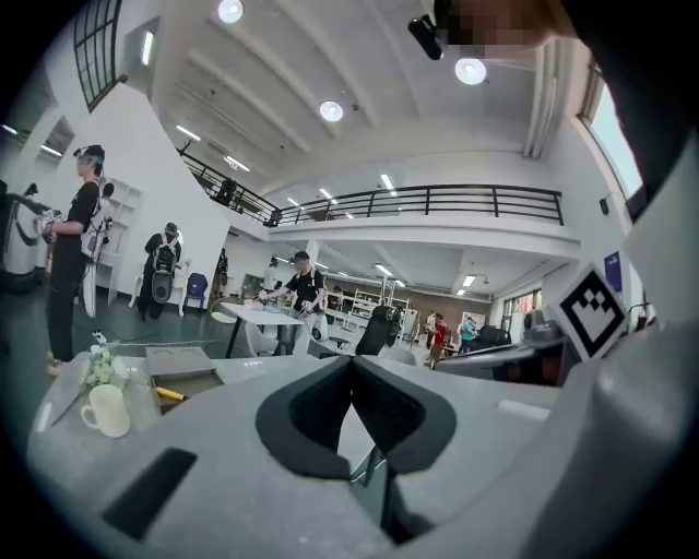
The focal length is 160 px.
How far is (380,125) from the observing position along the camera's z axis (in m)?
4.051

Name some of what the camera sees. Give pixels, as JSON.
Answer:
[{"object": "box", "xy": [182, 369]}]

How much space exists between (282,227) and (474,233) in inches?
199.14

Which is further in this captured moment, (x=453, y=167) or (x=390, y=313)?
(x=453, y=167)

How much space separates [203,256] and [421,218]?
4.358 meters

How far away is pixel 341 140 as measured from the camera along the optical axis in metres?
4.818

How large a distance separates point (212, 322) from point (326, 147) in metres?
6.438

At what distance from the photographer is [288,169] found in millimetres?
6158

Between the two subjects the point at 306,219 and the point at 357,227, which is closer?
the point at 357,227

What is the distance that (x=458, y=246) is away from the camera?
8.218 ft

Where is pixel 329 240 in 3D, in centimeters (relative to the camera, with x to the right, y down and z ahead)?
(-52.5, -85.3, 400.3)

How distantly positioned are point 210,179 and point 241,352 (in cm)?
515.1

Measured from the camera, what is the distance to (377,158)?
4.195 metres

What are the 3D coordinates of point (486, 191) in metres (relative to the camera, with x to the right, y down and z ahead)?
(2.753, -1.696, 2.562)

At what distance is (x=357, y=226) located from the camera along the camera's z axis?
11.318 ft

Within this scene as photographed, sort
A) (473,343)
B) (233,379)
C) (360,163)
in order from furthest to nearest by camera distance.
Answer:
(360,163) → (473,343) → (233,379)

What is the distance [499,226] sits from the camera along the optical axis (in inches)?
82.22

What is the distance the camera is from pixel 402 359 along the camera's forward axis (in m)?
1.393
